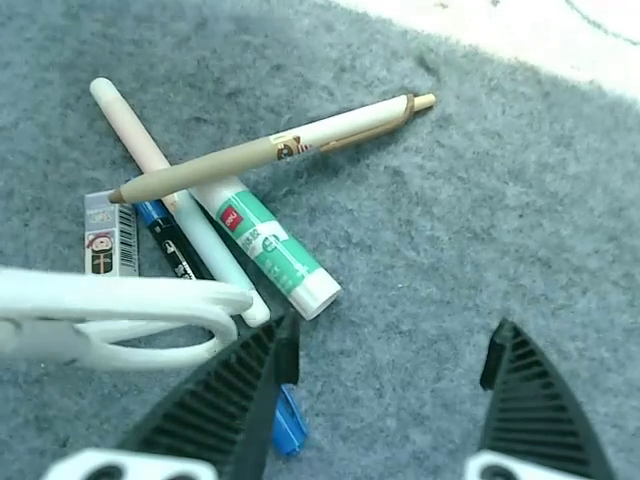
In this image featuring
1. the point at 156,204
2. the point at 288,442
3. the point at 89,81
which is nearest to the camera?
the point at 288,442

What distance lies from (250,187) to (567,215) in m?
0.140

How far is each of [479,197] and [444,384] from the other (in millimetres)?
81

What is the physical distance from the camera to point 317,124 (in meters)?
0.193

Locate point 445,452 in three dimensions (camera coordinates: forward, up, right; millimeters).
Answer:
(180, -84, 45)

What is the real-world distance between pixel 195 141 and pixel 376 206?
92 mm

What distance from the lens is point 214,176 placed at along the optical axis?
0.608 ft

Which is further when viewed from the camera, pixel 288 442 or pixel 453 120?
pixel 453 120

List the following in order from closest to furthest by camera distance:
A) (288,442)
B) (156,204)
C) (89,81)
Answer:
1. (288,442)
2. (156,204)
3. (89,81)

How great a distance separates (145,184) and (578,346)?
7.27 inches

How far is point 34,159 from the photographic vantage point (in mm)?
222

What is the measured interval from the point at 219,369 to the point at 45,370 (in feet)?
0.487

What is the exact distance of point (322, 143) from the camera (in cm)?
19.3

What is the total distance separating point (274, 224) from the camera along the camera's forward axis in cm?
18.8

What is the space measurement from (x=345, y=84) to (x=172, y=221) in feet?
0.336

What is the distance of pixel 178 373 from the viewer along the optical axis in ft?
0.646

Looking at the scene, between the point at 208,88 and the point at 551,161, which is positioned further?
the point at 208,88

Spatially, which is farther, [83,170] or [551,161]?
[83,170]

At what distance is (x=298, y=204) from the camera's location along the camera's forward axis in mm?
205

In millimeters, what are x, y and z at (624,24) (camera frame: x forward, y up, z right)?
(207, 100, 135)

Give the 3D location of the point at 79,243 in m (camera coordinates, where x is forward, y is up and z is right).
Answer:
(0.212, -0.001, -0.118)

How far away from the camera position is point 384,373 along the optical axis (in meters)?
0.188

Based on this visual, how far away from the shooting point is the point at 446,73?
0.210 m
